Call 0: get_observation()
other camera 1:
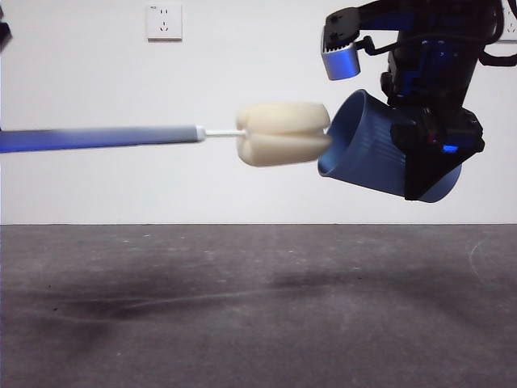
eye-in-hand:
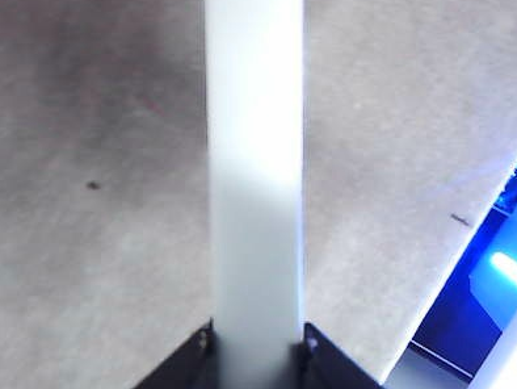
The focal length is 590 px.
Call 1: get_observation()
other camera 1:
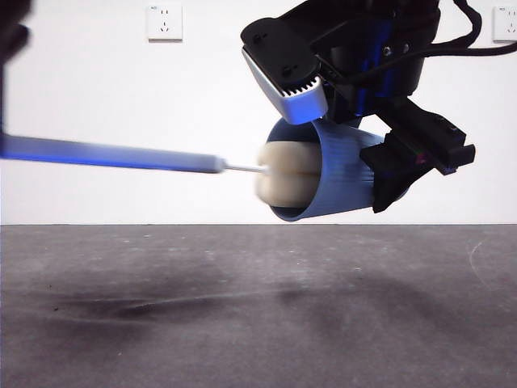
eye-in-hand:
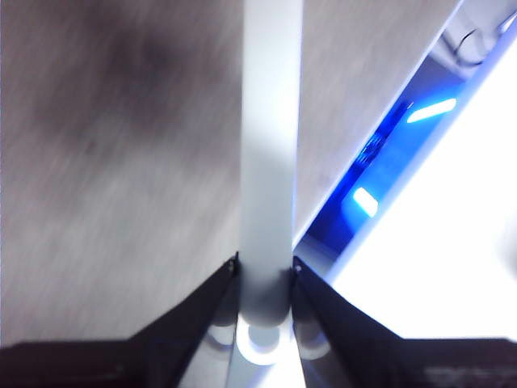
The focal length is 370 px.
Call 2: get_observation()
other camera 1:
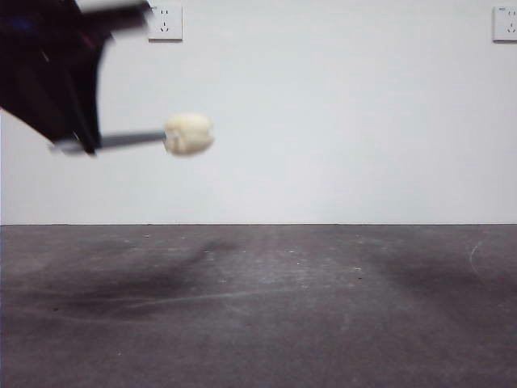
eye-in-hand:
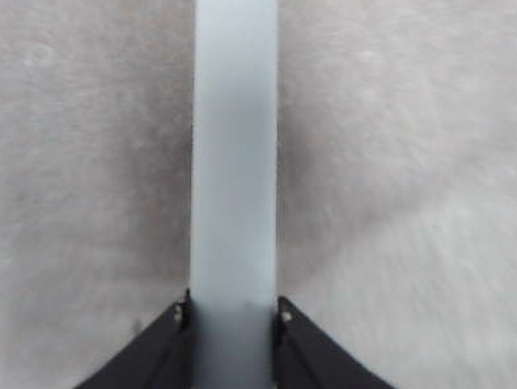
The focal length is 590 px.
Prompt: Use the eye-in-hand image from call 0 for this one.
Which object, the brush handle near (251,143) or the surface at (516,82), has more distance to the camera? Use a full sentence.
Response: Out of the brush handle near (251,143) and the surface at (516,82), the one further from the camera is the surface at (516,82).

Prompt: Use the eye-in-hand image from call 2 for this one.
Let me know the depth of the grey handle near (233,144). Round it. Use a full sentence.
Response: The grey handle near (233,144) is at a depth of 4 inches.

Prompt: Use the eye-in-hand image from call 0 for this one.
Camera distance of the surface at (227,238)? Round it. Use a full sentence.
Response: The scene depth at the surface at (227,238) is 4 inches.

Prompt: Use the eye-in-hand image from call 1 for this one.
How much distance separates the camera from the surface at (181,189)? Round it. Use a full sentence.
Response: Seen from the camera, the surface at (181,189) lies at a depth of 10 inches.

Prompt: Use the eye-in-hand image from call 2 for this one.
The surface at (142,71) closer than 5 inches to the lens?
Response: No.

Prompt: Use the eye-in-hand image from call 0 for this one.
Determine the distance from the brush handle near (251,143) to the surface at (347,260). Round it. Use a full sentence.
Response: Going straight from the brush handle near (251,143) to the surface at (347,260) covers 6 inches.

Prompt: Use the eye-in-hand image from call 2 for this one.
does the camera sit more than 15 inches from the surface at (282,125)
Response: No.

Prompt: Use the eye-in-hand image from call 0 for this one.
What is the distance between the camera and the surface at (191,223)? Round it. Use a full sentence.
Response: The depth of the surface at (191,223) is 10 inches.

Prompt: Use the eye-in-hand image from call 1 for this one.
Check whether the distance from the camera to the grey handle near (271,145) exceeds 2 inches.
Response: Yes.

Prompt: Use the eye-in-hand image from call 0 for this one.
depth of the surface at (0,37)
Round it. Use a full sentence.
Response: The scene depth at the surface at (0,37) is 10 inches.

